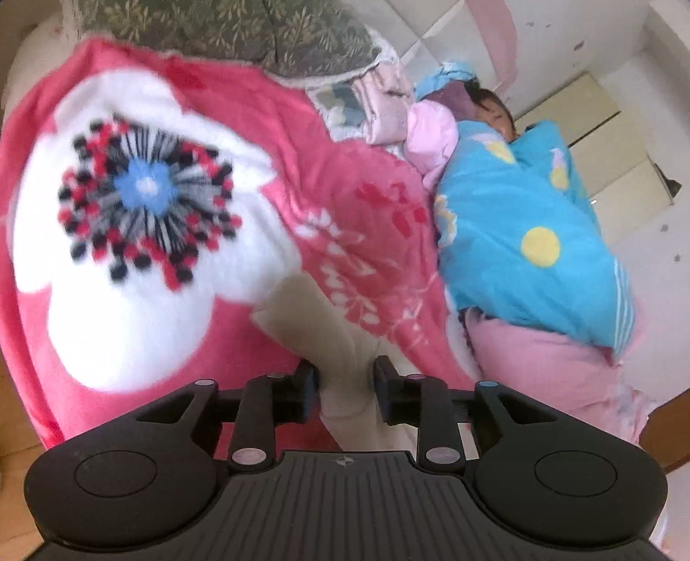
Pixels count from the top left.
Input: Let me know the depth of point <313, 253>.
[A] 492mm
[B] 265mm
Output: B
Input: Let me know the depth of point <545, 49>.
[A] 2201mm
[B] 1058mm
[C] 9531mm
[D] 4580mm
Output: B
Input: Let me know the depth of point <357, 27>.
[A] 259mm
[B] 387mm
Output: B
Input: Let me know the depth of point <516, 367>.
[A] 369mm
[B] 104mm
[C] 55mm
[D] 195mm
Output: A
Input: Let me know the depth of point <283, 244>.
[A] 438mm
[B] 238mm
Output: B
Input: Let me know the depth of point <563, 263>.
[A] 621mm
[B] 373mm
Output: B
